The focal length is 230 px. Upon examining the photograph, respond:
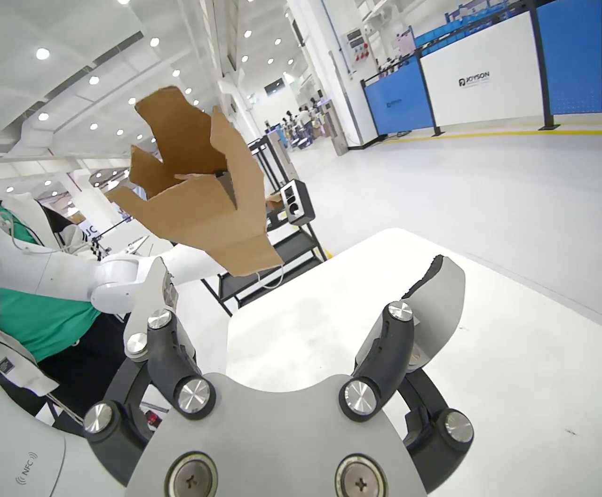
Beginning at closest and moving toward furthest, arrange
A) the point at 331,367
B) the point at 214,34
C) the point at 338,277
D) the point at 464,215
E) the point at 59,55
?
the point at 331,367 < the point at 338,277 < the point at 464,215 < the point at 59,55 < the point at 214,34

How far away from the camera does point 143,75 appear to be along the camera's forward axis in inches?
166.87

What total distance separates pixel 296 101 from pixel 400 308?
6601 millimetres

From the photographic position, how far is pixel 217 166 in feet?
0.787

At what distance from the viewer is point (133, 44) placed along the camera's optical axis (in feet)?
11.321

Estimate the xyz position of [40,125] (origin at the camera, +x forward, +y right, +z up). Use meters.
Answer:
(3.784, -4.202, 2.229)

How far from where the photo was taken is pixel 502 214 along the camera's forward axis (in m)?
1.360

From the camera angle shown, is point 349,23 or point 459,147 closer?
point 459,147

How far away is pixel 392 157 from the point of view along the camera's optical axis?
3280 millimetres

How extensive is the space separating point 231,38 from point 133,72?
2.194 meters

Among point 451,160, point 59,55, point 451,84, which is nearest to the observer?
point 451,160

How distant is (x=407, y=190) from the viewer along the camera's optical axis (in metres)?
2.250

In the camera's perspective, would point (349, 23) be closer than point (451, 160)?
No

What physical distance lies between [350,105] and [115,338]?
4.698 m

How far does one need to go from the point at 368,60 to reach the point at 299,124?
2.180 metres

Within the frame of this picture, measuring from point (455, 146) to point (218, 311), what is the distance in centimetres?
327.4

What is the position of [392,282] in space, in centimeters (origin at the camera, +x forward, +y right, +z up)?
(50.9, 25.8, -7.7)

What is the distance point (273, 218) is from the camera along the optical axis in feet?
1.311

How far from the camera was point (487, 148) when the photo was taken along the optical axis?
2.090 meters

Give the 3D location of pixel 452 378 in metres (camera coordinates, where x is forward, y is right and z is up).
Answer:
(0.305, 0.252, -0.185)

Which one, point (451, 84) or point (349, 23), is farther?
point (349, 23)

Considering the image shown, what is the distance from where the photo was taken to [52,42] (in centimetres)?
254.6

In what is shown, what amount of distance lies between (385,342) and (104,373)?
1.048 m
